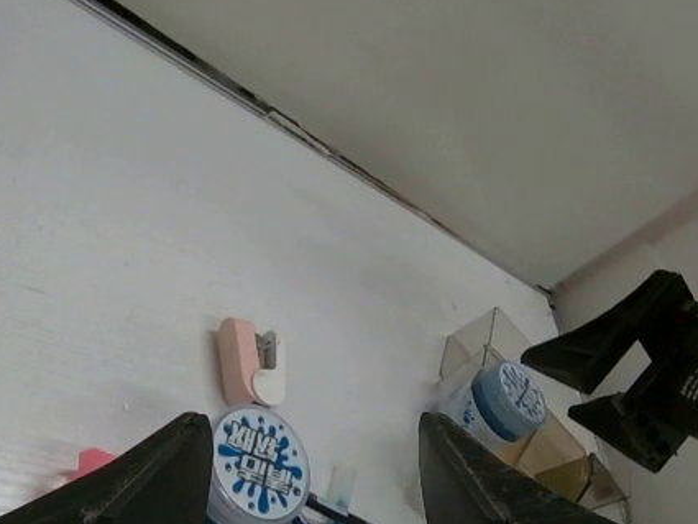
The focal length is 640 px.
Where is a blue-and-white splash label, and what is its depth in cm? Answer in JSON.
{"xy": [258, 452], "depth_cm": 31.9}
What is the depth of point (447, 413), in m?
0.546
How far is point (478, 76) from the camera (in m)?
0.648
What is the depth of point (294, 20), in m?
0.569
